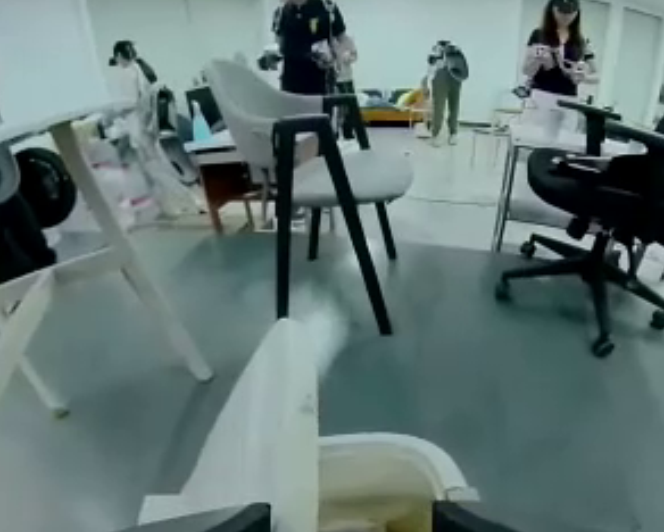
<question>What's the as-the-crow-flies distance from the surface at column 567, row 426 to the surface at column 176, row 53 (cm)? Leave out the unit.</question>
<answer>497.5</answer>
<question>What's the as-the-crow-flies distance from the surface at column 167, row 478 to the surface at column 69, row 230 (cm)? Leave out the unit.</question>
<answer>251.9</answer>
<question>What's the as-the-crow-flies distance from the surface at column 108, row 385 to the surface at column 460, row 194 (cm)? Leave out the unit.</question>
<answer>278.5</answer>
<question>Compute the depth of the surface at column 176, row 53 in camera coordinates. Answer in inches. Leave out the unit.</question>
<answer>150.3</answer>
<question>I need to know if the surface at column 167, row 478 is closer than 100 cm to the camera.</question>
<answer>yes</answer>
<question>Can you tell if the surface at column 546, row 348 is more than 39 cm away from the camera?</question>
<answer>yes</answer>
